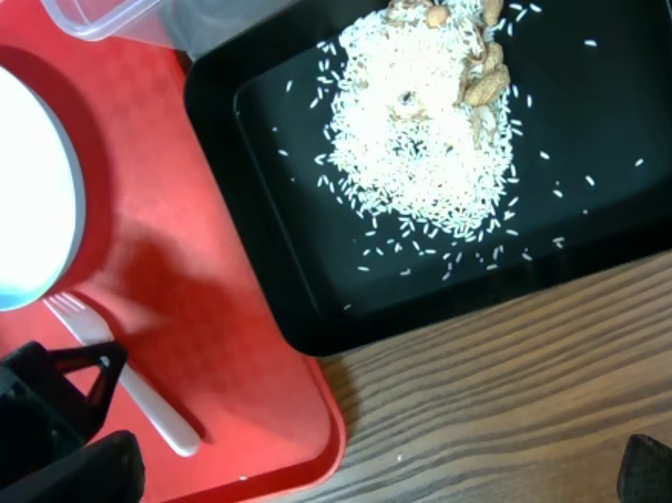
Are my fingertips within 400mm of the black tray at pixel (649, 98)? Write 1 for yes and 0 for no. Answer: 1
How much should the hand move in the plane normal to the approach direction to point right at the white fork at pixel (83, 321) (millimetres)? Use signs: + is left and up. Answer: [+227, -117]
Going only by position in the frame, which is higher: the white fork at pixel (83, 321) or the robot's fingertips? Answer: the white fork at pixel (83, 321)
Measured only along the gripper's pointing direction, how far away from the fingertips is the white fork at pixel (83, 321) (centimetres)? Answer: 25.4
